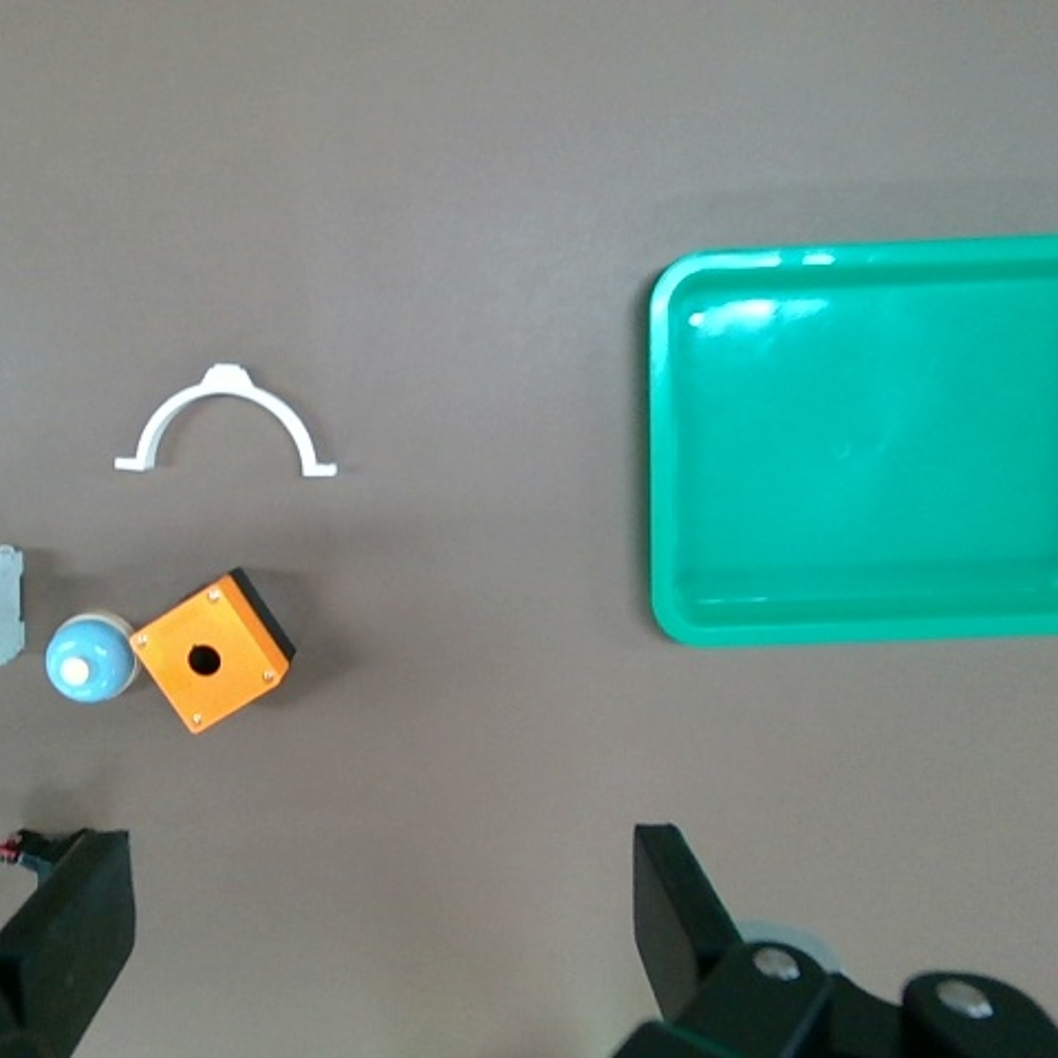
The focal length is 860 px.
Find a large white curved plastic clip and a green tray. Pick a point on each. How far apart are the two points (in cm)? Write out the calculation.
Large white curved plastic clip: at (225, 380), depth ≈ 57.7 cm
Green tray: at (891, 424), depth ≈ 58.3 cm
Gap across the image ≈ 45.6 cm
Depth gap = 58.3 - 57.7 = 0.6 cm
Distance = √(gap across the image² + depth gap²) = √(45.6² + 0.6²) = 45.6 cm
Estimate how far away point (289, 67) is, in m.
0.554
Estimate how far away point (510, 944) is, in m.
0.655
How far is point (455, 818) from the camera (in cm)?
63.9
